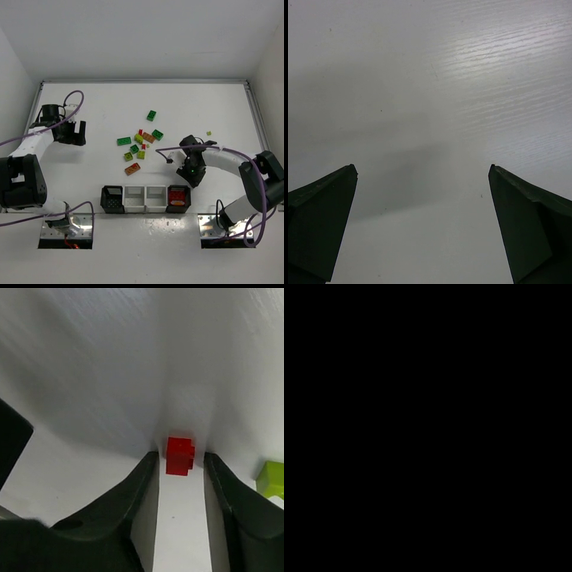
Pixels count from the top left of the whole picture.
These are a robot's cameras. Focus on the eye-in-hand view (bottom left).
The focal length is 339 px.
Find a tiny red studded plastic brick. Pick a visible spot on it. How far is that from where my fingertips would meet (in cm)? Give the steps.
Where the fingertips would meet: pixel (181, 457), depth ≈ 14.9 cm
Tiny red studded plastic brick: pixel (179, 455), depth ≈ 13.9 cm
Ahead = object depth − fingertip depth = 13.9 − 14.9 = -1.0 cm
Right of the fingertips ≈ 0.0 cm
Down from the fingertips ≈ -0.2 cm
Straight-line distance = √(ahead² + right² + down²) = √((-1.0)² + 0.0² + (-0.2)²) = 1.0 cm
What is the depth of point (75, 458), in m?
0.154
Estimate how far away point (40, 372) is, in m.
0.121
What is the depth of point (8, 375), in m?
0.123
